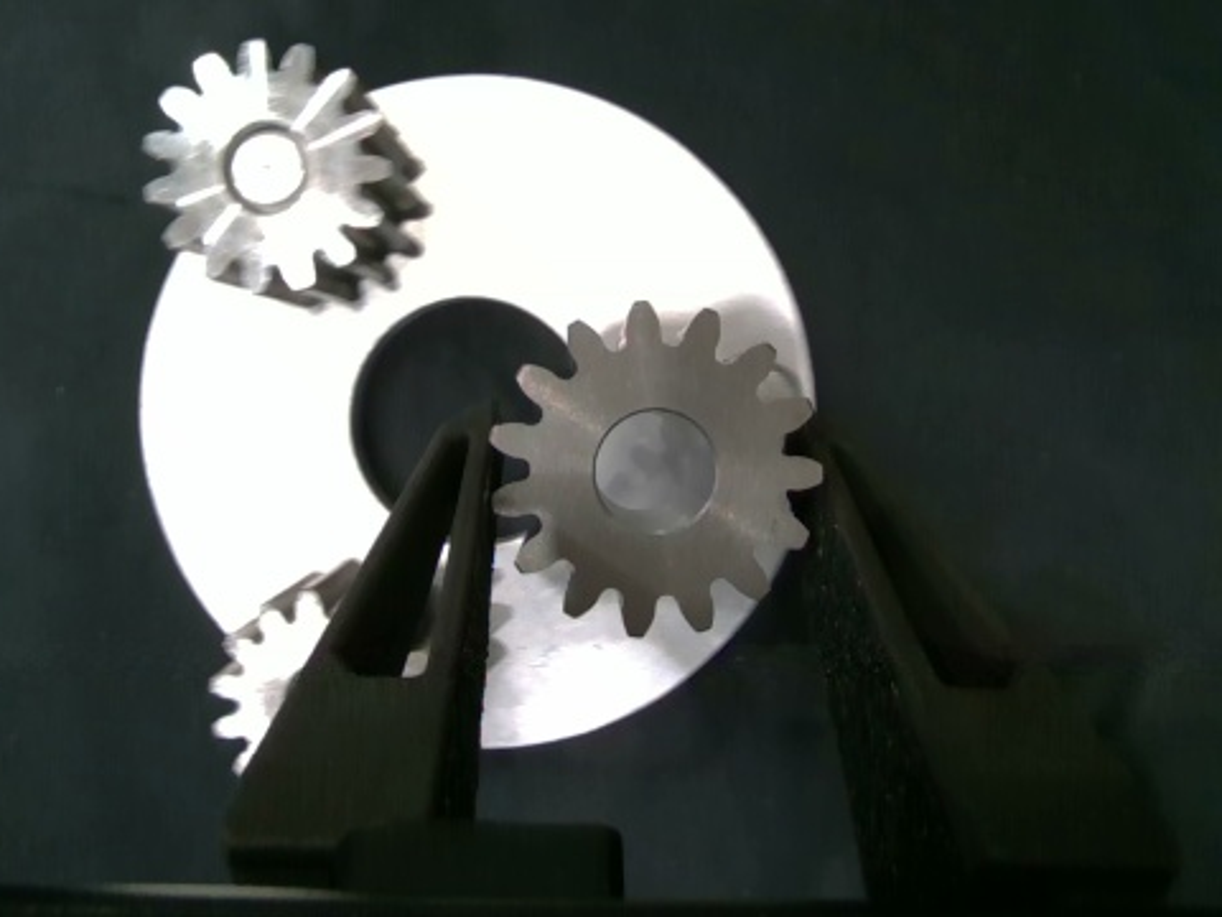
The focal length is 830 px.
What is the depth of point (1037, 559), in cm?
17.6
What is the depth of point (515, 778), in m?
0.18
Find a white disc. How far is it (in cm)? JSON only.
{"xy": [586, 220], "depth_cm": 16.1}
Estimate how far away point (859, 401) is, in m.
0.17
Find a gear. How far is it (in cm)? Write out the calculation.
Pixel: (650, 556)
Endpoints: (651, 306), (662, 593)
Size in pixels = √((662 - 651)² + (593 - 306)²) = 287 px
Physical size ≈ 3.7 cm
Depth = focal length · physical size / size in pixels = 830 · 3.7 / 287 = 10.7 cm
